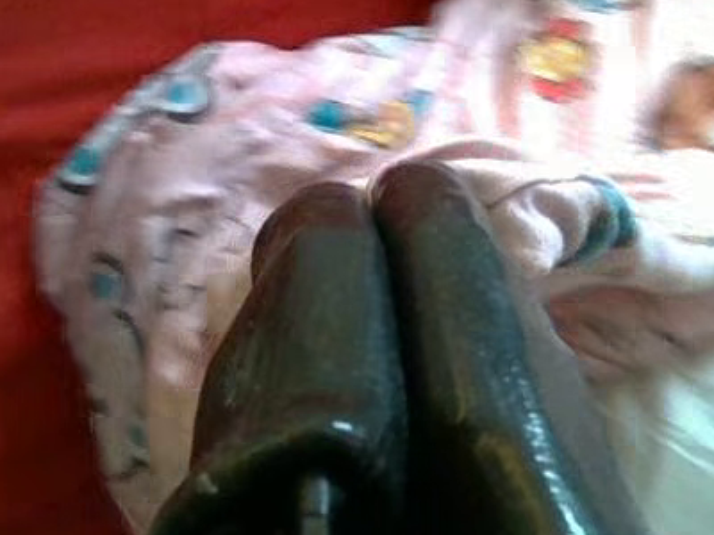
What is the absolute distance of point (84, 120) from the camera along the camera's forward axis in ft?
1.907

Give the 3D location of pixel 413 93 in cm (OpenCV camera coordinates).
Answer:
(4.8, -15.5, 62.5)

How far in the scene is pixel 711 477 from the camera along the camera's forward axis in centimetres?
37.8

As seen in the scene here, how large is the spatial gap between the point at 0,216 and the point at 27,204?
26 mm

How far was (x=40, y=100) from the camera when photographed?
1.746 ft

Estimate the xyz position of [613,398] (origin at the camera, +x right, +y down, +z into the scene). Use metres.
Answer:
(0.147, 0.076, 0.415)

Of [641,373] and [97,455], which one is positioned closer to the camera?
[641,373]

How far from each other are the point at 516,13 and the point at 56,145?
0.508 meters

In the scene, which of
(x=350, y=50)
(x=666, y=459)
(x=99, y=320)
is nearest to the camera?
(x=666, y=459)

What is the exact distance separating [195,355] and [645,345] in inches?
11.90

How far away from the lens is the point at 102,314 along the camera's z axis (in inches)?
22.50

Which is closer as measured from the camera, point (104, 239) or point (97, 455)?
point (104, 239)

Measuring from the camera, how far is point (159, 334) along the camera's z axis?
21.00 inches

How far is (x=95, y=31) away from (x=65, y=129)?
84 mm

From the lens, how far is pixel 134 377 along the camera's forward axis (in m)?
0.559

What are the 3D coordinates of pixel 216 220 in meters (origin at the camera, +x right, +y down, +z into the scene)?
(-0.111, -0.037, 0.552)

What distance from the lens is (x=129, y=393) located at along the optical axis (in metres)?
0.569

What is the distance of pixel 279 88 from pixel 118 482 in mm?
371

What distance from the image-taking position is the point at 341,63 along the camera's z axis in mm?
651

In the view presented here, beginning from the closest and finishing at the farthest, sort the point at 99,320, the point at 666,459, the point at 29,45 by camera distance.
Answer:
1. the point at 666,459
2. the point at 29,45
3. the point at 99,320

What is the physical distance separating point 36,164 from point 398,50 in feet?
1.141

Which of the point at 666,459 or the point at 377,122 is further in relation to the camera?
the point at 377,122

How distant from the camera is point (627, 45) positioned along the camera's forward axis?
26.50 inches
